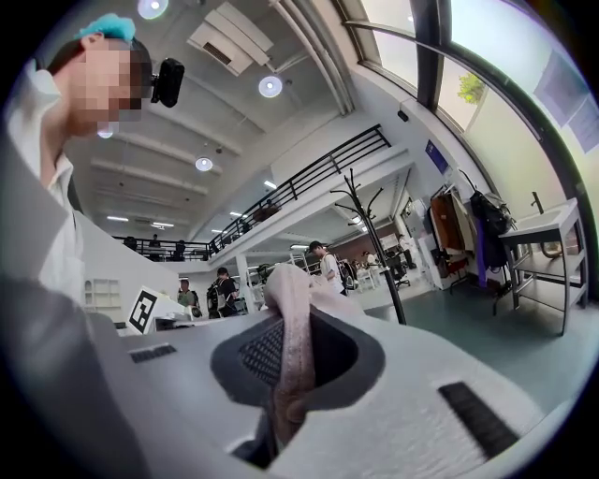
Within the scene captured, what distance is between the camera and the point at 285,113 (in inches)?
146.58

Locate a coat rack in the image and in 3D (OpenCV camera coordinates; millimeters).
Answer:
[377, 245], at (524, 74, 892)

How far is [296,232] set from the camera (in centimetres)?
516.2

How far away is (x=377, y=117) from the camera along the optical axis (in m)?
2.344

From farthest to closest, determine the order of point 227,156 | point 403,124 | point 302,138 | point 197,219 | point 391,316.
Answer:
point 197,219, point 227,156, point 302,138, point 391,316, point 403,124

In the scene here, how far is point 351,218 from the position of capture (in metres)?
4.387

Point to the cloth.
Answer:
[292,327]

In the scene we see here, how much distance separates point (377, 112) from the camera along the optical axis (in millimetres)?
2198

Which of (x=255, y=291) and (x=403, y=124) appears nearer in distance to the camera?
(x=403, y=124)

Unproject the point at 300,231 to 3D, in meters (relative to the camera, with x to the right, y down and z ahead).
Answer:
(0.017, -0.117, 5.184)

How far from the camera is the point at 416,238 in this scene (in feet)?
8.677

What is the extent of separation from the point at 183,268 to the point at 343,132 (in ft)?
23.342

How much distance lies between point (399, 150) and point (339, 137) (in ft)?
5.323

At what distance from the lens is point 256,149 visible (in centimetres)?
451.4

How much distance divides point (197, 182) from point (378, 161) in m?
6.827

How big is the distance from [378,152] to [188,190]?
734.3 centimetres

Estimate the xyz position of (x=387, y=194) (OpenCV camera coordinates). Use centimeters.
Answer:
(269.8, -125.3, 388.8)

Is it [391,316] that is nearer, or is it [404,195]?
[391,316]

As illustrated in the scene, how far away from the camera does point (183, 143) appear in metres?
3.483
